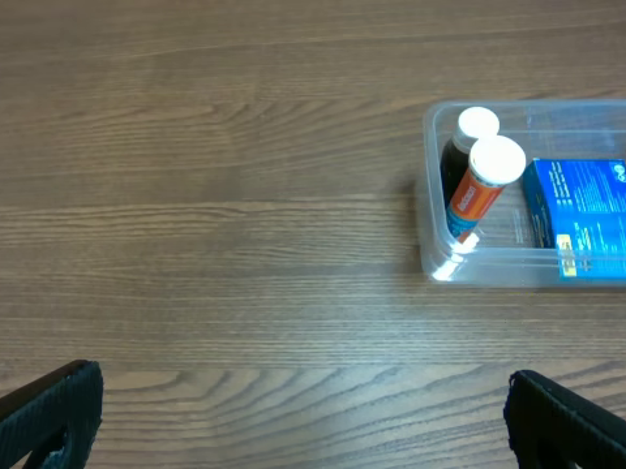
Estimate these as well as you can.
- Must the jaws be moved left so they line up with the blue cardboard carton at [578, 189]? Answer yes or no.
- No.
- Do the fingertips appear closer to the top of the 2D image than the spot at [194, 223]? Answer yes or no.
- No.
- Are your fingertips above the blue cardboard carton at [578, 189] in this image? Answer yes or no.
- No.
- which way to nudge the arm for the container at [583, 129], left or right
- Right.
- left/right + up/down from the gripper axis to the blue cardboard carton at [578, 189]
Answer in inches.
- Right by 9.6 in / down by 2.1 in.
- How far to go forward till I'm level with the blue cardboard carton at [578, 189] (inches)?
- 11.1 in.
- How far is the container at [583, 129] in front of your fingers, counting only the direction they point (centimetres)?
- 28.4 cm.
